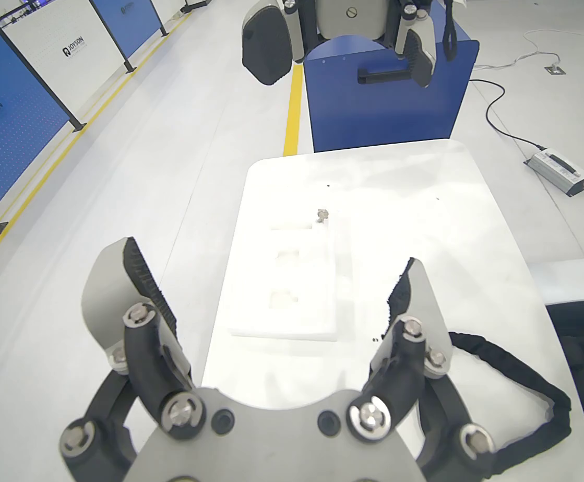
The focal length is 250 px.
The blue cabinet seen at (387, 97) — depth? around 0.669 meters
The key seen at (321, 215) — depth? around 0.566 meters
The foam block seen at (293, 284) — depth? around 0.484 meters
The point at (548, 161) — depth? around 1.270 meters
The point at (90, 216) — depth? around 1.726 meters
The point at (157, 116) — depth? around 2.419 meters
